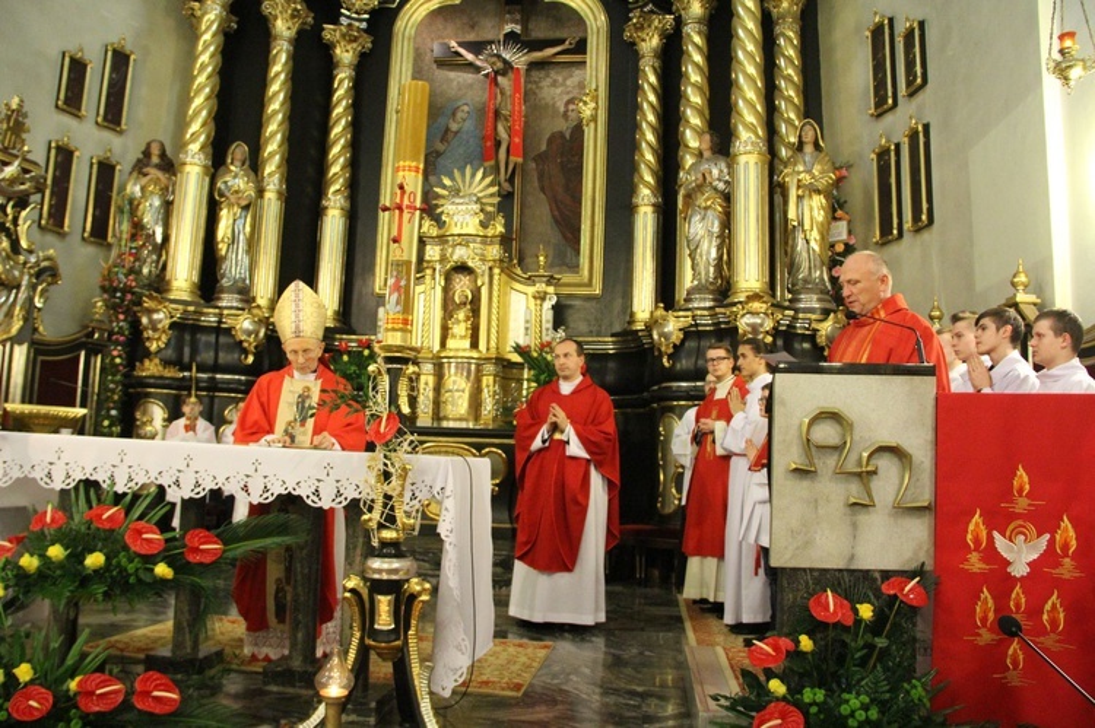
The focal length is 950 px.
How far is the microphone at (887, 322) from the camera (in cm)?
341.3
